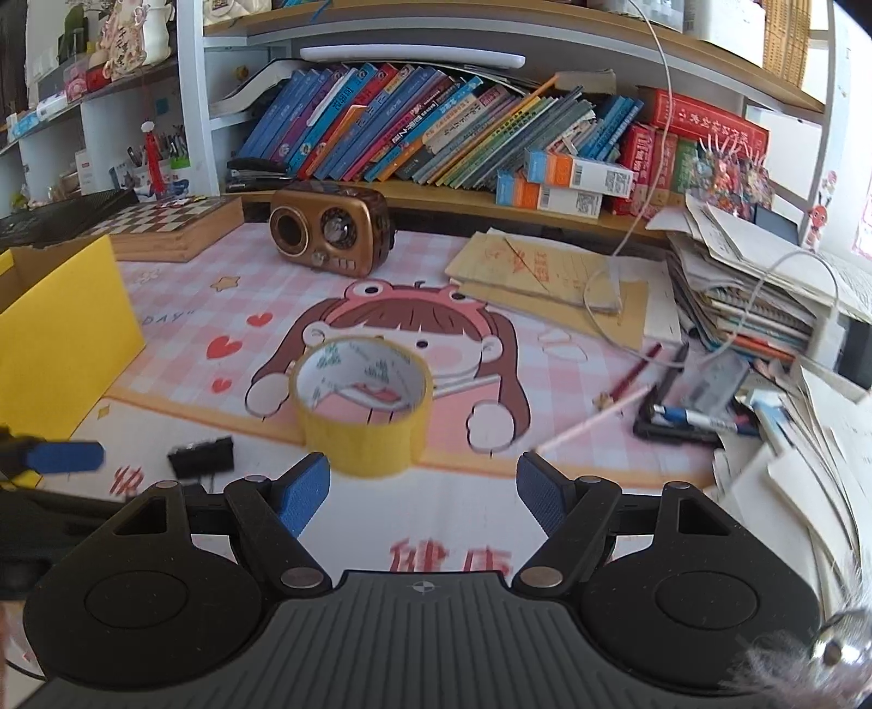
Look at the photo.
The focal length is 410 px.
Input: For a two-finger grasp, how wide is the yellow tape roll? Round it.
Output: 8cm
Input: When you look at this picture and think about how far things are from the camera, which would you say is nearer, the wooden chessboard or the yellow tape roll?
Output: the yellow tape roll
Input: Figure out whether the small wooden radio or the yellow box is nearer the camera.
Output: the yellow box
